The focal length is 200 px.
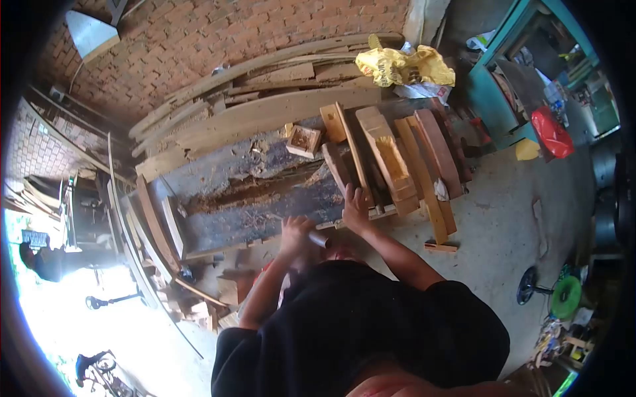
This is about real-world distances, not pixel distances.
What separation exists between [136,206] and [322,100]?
1.195 meters

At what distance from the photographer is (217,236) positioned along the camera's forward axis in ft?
2.335

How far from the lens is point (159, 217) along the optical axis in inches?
28.65

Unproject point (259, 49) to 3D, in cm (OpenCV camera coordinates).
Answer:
(-44.3, -112.6, 117.9)

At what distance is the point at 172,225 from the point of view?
70.7 cm

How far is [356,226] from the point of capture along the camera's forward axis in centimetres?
53.2

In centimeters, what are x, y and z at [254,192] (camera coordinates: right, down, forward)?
(-29.3, -3.3, 91.1)

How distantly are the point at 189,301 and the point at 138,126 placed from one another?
1477 millimetres

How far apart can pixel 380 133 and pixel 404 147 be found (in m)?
0.117

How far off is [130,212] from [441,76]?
2.100m

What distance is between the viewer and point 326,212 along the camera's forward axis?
68.7cm

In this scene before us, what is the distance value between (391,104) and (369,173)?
0.301m

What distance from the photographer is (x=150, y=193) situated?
2.523 feet

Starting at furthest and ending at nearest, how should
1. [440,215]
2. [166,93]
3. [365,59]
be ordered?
[166,93] > [365,59] > [440,215]

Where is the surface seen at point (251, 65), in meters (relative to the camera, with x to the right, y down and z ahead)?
(-0.466, -0.932, 1.135)

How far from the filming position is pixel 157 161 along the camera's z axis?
1.057 m

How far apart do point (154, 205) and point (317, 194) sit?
0.785 meters

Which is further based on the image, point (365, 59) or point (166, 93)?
point (166, 93)

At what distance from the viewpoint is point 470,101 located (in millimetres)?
1183

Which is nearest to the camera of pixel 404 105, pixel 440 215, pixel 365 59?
pixel 440 215

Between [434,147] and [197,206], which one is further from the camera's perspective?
[197,206]

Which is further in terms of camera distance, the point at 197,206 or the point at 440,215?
the point at 197,206

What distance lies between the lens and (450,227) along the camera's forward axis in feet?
2.054
